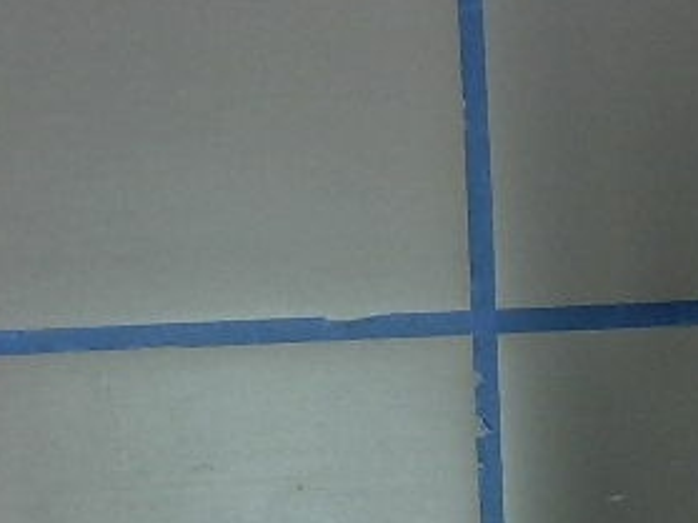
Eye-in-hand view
Looking at this photo, what's the depth of the spot at pixel x=581, y=173? A rough figure will do. Don't use digits.
Answer: four hundred sixty-two millimetres
Give the depth of the spot at pixel x=466, y=203 relative to the camera. A rough figure will do. Don't use digits.
Answer: four hundred sixty-nine millimetres
What is the direct line distance between the spot at pixel x=581, y=173 and the spot at pixel x=516, y=26? A rough figure will do. Don't use digits.
Answer: sixty-three millimetres
For this image, determine the depth of the spot at pixel x=426, y=251. A rough figure will do. Don't use digits.
Answer: four hundred seventy-one millimetres
What is the distance between the spot at pixel x=51, y=421 and the spot at pixel x=426, y=251, measured point to point? A rough figure will do. Don't use digits.
Answer: one hundred seventy-two millimetres
What is the direct line distance between the spot at pixel x=466, y=203 and the spot at pixel x=686, y=326? A rough figure will do. Don't use digits.
Answer: one hundred two millimetres
